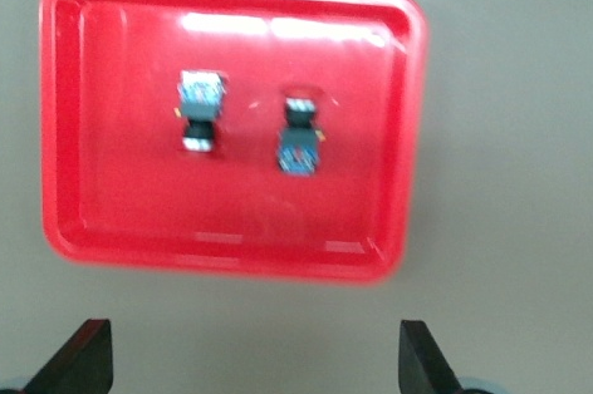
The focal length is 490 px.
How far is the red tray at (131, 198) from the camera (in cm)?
43.4
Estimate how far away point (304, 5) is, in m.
0.420
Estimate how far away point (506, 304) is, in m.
0.479
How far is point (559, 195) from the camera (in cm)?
46.0
